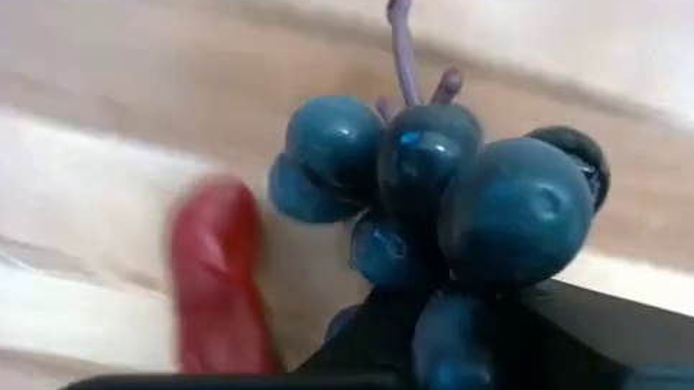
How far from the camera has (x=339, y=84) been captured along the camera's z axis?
11.2 centimetres

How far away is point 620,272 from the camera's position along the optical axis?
0.455ft

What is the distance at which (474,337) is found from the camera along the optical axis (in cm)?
6.8

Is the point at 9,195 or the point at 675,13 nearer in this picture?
the point at 675,13

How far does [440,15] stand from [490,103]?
0.082 ft

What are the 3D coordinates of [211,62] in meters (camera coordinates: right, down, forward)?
(-0.031, -0.031, 0.111)

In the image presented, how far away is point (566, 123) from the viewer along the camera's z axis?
0.12 meters

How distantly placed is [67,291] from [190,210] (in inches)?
2.39

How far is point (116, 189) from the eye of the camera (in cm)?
13.1

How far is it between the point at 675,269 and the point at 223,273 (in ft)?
0.44

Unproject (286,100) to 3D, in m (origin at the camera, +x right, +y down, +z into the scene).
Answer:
(-0.014, -0.023, 0.115)

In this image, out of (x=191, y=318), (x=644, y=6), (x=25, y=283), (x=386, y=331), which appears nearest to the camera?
(x=386, y=331)

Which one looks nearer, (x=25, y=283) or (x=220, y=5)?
(x=220, y=5)

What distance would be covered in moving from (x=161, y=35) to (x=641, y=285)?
6.03 inches

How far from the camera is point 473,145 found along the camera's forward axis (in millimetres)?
84

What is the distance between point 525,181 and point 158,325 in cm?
13.3

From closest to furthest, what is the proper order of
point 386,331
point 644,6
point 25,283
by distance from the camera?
point 386,331
point 644,6
point 25,283

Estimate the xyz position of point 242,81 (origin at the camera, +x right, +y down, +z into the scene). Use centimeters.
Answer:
(-2.4, -2.7, 11.3)

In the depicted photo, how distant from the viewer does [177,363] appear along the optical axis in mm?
167

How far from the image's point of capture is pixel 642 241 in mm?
133

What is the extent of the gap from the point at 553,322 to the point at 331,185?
53mm

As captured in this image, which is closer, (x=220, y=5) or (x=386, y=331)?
(x=386, y=331)

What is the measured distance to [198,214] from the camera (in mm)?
120
